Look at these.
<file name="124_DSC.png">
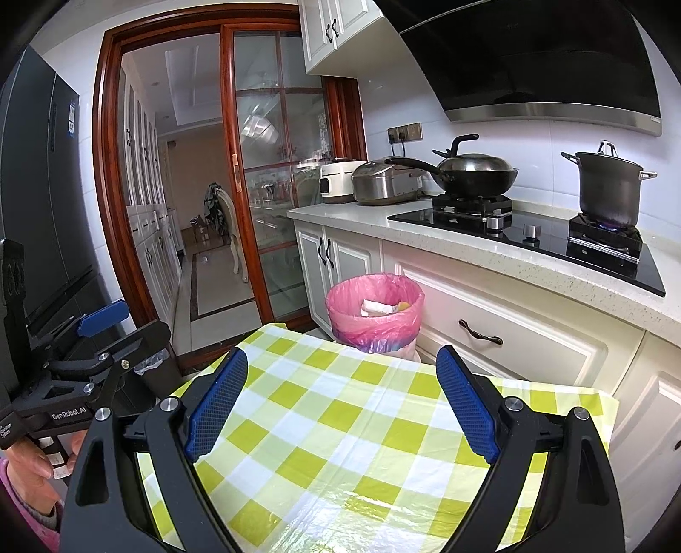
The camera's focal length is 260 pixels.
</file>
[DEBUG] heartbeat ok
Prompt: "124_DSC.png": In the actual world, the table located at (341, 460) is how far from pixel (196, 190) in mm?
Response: 5625 mm.

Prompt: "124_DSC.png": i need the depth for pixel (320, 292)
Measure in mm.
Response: 1371 mm.

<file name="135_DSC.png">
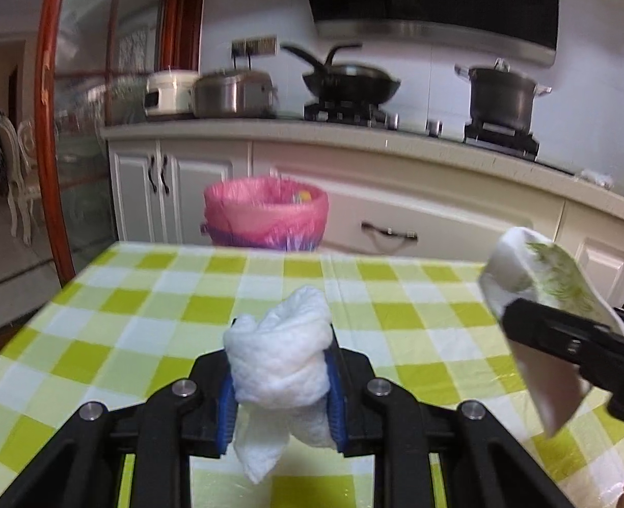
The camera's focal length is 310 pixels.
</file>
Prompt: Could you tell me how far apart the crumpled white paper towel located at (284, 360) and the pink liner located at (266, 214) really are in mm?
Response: 443 mm.

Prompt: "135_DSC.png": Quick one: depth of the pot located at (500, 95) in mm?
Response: 619 mm.

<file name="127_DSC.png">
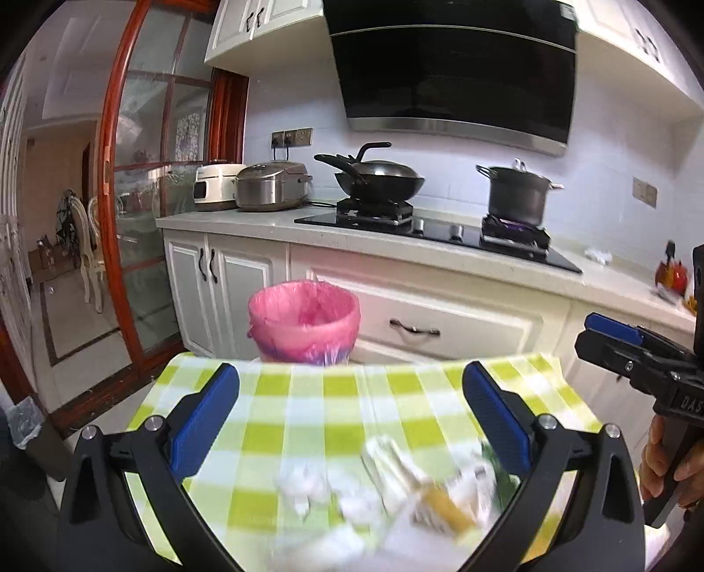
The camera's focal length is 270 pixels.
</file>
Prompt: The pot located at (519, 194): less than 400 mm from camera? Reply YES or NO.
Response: NO.

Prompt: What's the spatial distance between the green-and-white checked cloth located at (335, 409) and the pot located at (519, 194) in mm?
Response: 707 mm.

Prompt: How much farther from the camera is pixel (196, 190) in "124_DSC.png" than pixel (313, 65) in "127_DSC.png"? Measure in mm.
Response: 3549 mm.

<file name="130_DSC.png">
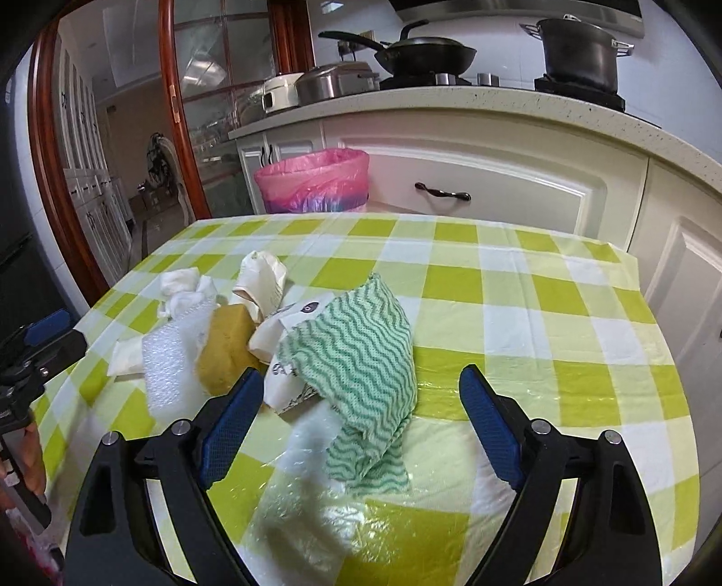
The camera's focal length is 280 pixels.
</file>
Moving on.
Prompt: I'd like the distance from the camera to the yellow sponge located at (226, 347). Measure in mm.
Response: 153 mm.

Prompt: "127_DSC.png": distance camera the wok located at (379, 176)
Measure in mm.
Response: 737 mm.

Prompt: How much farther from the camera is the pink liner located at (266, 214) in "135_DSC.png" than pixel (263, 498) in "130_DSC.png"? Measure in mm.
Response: 384 mm.

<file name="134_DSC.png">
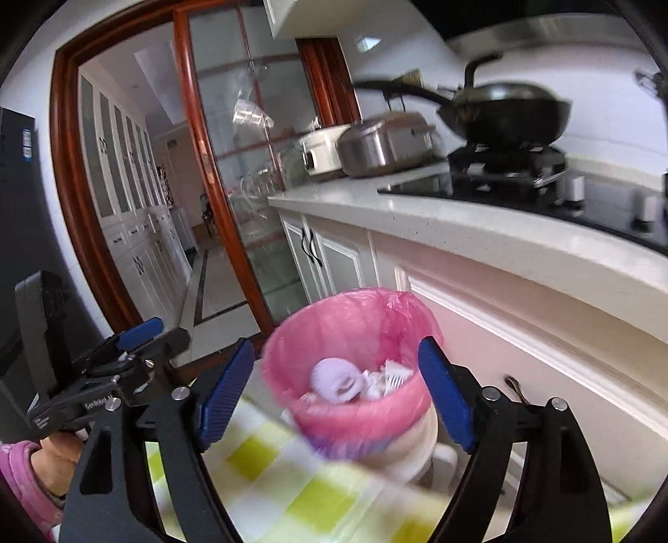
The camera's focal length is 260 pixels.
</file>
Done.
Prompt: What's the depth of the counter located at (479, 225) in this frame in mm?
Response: 220 mm.

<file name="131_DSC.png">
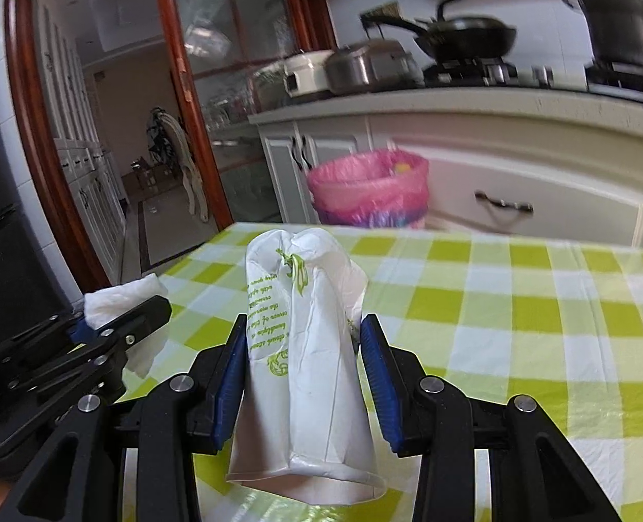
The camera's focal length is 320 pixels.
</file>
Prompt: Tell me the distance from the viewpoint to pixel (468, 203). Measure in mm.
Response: 600 mm.

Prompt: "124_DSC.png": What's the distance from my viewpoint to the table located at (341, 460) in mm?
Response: 313 mm.

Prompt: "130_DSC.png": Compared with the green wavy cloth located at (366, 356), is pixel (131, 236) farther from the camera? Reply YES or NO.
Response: YES.

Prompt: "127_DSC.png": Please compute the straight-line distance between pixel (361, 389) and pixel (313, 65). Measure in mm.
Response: 1462 mm.

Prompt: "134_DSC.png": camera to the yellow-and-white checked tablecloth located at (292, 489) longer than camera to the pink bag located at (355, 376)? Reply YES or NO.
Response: NO.

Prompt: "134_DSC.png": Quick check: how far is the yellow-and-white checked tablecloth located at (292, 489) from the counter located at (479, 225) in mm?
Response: 342 mm.

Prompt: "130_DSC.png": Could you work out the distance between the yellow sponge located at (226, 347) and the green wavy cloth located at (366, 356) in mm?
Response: 87 mm.

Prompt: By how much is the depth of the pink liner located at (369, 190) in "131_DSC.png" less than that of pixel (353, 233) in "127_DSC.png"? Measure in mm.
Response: 132 mm.

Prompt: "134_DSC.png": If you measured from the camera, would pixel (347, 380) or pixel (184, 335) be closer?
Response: Pixel (184, 335).

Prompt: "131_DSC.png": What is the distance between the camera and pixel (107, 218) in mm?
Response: 2149 mm.

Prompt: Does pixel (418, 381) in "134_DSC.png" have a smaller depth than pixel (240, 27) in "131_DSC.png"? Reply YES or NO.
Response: YES.

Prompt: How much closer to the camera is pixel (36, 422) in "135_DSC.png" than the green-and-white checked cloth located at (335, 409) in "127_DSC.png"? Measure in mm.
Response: 228 mm.

